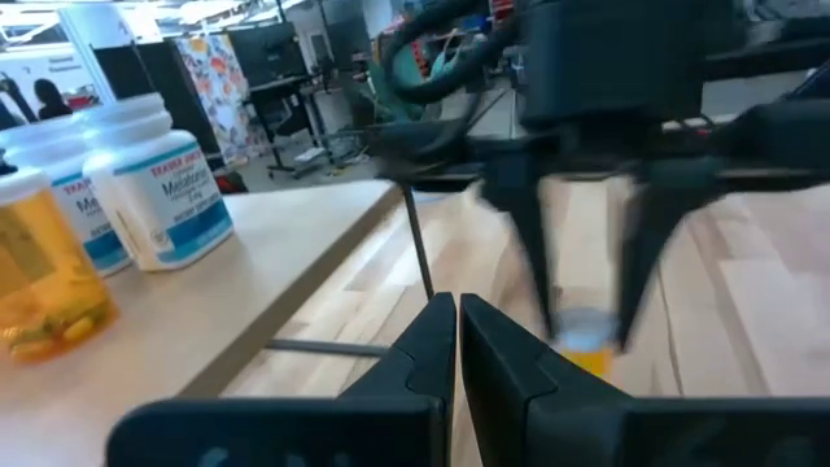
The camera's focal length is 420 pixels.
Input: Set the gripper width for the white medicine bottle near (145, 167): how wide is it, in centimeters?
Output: 5.4
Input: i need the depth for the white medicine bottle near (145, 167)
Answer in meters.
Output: 0.197
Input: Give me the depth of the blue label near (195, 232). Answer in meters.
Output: 0.221
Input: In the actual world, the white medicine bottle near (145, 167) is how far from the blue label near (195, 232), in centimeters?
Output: 4.0
